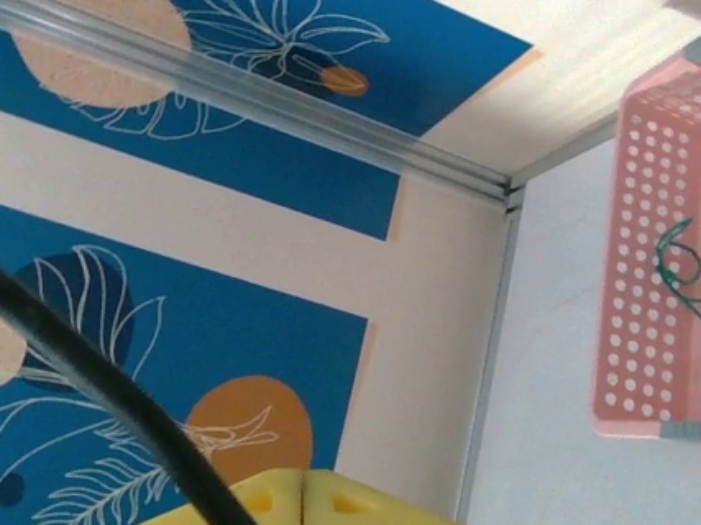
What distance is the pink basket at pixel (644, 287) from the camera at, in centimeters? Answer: Depth: 51.3 cm.
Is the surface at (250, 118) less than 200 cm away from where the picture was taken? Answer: yes
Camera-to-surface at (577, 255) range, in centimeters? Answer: It's about 69.2 cm away.
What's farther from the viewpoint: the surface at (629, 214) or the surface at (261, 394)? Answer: The surface at (261, 394) is farther.
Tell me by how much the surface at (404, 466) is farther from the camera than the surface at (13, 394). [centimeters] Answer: I'd say 14.1 cm.
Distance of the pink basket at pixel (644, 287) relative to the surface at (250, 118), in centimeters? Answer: Somewhere around 52.0 cm.
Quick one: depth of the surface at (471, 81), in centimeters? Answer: Maybe 72.9 cm.
